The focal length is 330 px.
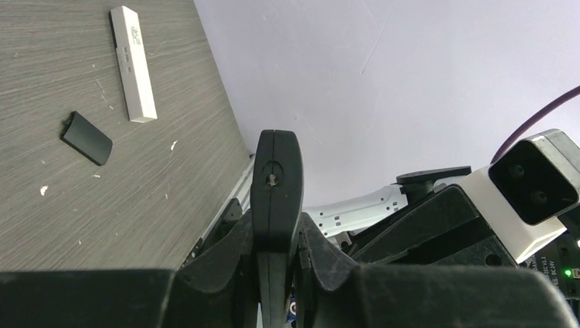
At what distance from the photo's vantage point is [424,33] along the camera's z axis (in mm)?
705

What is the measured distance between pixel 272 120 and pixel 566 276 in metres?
0.659

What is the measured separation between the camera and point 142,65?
448mm

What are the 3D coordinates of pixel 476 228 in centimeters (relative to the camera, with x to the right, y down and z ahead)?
(10.9, 3.8, 19.4)

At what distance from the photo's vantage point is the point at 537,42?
684 millimetres

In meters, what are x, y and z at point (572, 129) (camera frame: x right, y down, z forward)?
(0.615, -0.075, 0.732)

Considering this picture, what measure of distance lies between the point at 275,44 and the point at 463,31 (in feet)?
1.295

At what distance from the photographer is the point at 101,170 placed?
0.374 meters

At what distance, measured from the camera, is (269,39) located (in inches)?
29.27

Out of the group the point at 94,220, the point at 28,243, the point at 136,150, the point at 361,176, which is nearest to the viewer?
the point at 28,243

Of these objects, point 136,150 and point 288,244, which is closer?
point 288,244

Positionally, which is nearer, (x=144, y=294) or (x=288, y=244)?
(x=144, y=294)

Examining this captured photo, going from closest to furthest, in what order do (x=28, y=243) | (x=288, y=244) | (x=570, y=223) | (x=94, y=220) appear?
(x=288, y=244), (x=570, y=223), (x=28, y=243), (x=94, y=220)

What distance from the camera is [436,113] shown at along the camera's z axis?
767 mm

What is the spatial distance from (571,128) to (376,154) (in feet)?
1.357

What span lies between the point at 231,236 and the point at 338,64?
706mm

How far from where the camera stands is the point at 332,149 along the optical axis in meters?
0.832

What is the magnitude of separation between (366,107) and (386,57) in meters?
0.114

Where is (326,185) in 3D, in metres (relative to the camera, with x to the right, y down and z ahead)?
(0.096, 0.057, 0.874)

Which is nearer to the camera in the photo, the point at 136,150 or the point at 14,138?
the point at 14,138

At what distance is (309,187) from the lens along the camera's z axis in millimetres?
881

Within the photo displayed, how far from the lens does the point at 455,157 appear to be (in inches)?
31.56

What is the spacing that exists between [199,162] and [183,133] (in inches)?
2.43
